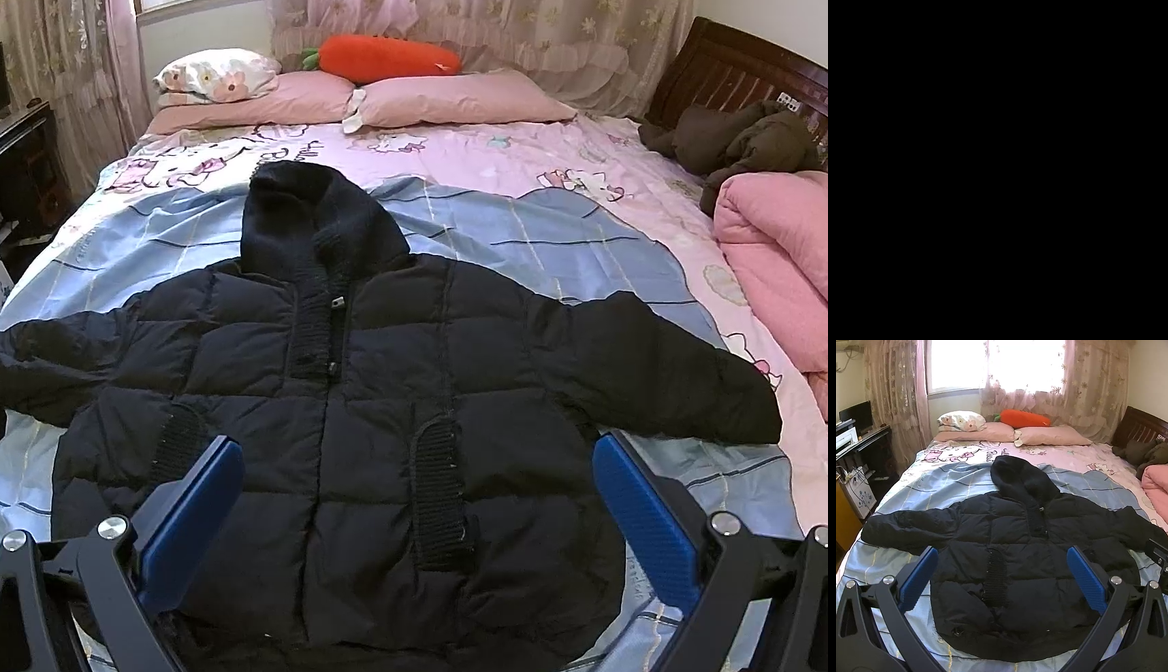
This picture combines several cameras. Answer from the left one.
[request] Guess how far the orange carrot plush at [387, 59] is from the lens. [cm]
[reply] Around 118 centimetres.
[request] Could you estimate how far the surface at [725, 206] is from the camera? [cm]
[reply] Maybe 71 centimetres.
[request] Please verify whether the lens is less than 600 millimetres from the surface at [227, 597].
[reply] Yep
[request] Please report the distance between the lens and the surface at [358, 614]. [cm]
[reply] The surface at [358, 614] sits about 28 centimetres away.
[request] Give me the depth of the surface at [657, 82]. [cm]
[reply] About 131 centimetres.
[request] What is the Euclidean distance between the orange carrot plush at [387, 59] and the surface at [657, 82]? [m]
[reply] That's roughly 1.14 metres.
